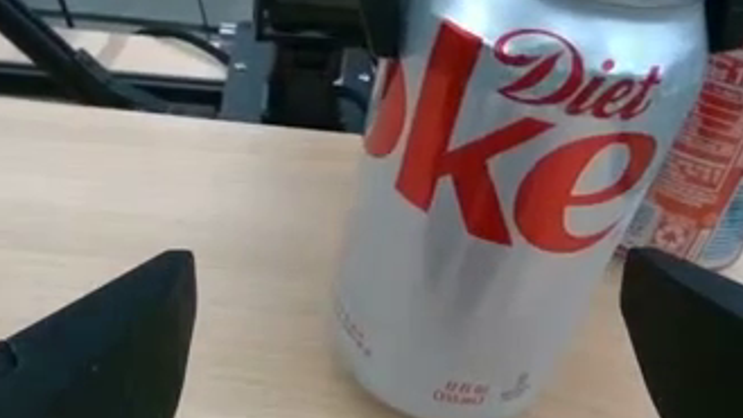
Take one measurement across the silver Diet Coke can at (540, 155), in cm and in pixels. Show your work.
Actual span ≈ 6.0 cm
Opposite edges: (371, 99), (643, 190)
Span in the image = √((643 - 371)² + (190 - 99)²) = 287 px
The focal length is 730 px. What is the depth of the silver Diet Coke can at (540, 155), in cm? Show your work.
Depth = focal length · actual span / span in the image = 730 · 6.0 / 287 = 15.3 cm
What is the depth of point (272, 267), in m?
0.243
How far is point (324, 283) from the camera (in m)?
0.240
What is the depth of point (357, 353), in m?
0.188
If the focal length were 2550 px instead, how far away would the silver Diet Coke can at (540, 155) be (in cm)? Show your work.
Depth = focal length · actual span / span in the image = 2550 · 6.0 / 287 = 53.3 cm
